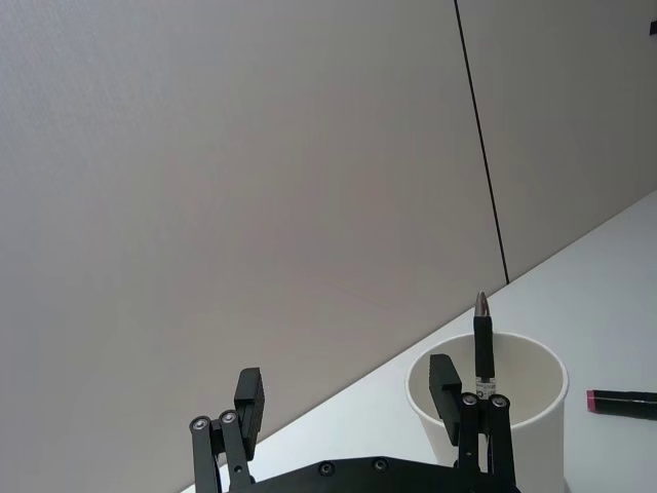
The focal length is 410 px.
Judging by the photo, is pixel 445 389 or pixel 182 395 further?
pixel 182 395

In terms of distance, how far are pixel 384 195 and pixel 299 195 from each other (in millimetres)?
96

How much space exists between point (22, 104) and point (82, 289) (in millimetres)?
133

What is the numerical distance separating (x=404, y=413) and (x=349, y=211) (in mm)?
196

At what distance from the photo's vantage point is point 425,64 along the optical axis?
1.383 ft

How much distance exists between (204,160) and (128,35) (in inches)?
4.04

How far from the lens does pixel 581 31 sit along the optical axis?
1.790 feet

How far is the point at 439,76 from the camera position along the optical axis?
0.43 metres

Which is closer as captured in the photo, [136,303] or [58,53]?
[58,53]

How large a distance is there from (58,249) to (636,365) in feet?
1.57

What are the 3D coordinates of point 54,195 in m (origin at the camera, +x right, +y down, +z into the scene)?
(-0.195, -0.032, 0.284)

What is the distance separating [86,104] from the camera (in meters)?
0.29

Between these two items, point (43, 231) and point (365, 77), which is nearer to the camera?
point (43, 231)

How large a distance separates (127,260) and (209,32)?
0.19 metres

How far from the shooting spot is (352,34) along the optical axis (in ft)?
1.24

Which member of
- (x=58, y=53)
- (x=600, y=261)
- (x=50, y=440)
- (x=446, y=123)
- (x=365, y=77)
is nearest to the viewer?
(x=58, y=53)

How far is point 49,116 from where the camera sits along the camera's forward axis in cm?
27.7

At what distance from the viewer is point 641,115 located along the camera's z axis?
2.122ft

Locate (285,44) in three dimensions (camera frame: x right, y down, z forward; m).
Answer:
(-0.039, -0.170, 0.349)

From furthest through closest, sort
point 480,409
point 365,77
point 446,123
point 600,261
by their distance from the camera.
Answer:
point 600,261 → point 446,123 → point 365,77 → point 480,409

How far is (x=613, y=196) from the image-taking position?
63.5 cm

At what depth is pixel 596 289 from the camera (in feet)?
1.54

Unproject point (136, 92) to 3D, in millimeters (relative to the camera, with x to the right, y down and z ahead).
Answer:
(-145, -110, 300)
